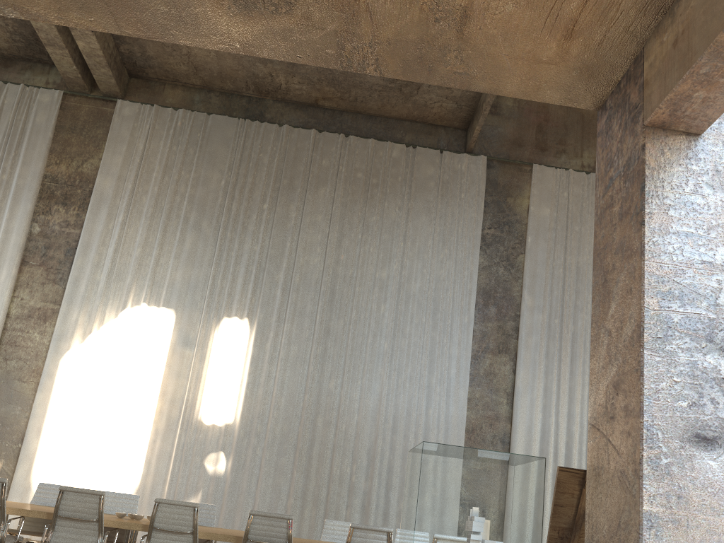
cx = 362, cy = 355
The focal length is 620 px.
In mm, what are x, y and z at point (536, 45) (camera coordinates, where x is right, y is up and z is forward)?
(1024, 1821, 3651)

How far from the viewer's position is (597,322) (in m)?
3.67

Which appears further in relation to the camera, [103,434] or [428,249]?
[428,249]

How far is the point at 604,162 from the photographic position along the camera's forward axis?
3.90m

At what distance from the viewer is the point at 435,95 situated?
40.6ft

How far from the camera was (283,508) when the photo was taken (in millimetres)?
10920

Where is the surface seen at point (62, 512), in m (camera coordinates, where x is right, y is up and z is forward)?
(-2.80, -1.47, 5.81)

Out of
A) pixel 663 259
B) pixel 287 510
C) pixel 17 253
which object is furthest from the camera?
pixel 17 253

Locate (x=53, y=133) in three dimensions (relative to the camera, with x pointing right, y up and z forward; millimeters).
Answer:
(-6156, 4433, 12394)

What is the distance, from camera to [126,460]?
10.9m

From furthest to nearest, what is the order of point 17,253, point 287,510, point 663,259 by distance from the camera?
point 17,253 > point 287,510 > point 663,259

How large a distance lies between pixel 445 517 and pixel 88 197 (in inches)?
1998

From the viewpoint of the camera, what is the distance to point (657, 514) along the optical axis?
2.88 m

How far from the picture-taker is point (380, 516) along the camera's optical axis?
11015 millimetres

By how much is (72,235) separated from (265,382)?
481 cm

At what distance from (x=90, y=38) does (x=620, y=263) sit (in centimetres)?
1130

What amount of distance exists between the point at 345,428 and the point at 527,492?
1742 inches

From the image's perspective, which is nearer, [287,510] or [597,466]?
[597,466]

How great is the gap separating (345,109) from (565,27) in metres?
10.3

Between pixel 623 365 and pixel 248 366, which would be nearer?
pixel 623 365

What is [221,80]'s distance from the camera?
1274 cm

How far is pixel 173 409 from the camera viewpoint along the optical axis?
11177 millimetres

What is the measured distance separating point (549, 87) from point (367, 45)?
46.9 inches
